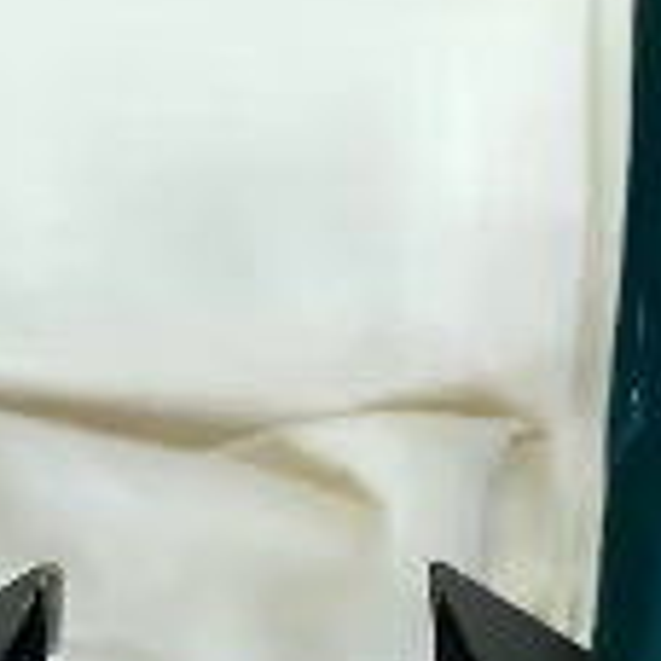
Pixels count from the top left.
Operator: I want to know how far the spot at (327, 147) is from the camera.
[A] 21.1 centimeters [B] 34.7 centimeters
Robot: A
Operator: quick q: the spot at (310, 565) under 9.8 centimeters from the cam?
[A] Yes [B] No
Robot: B
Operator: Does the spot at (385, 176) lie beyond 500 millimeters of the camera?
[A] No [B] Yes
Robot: A
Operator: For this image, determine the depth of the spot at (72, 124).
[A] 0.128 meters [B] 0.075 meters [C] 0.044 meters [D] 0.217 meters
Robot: D
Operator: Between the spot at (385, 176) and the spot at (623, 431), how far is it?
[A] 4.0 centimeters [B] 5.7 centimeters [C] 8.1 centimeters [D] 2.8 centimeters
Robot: B
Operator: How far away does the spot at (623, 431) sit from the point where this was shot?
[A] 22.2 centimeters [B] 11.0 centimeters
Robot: A
